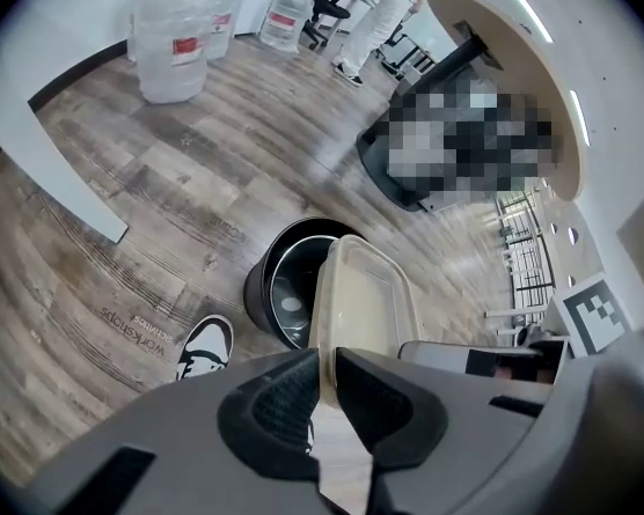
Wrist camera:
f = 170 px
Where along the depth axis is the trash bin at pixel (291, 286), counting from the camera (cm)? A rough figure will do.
Roughly 48 cm from the viewpoint.
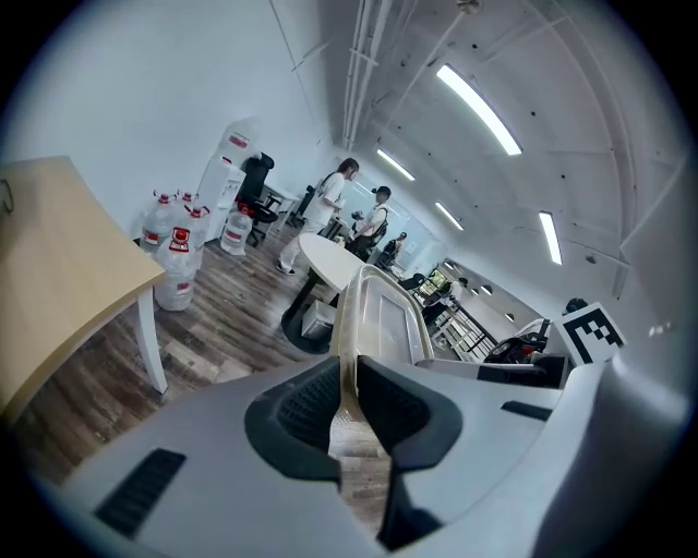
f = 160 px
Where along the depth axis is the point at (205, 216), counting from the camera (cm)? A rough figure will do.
Roughly 109 cm from the viewpoint.
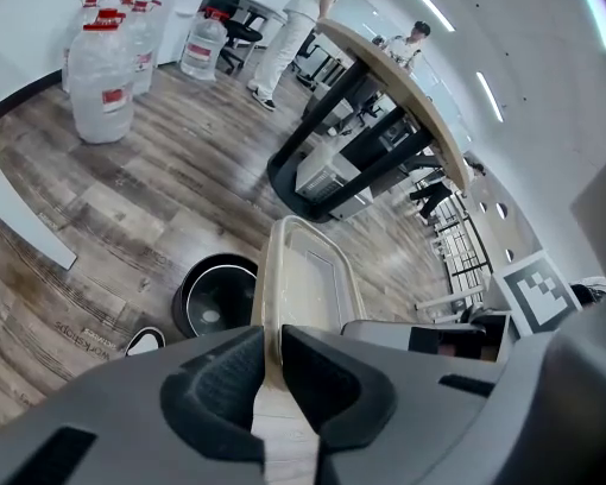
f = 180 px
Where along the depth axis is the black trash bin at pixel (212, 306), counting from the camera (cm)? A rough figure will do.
Roughly 55 cm from the viewpoint.
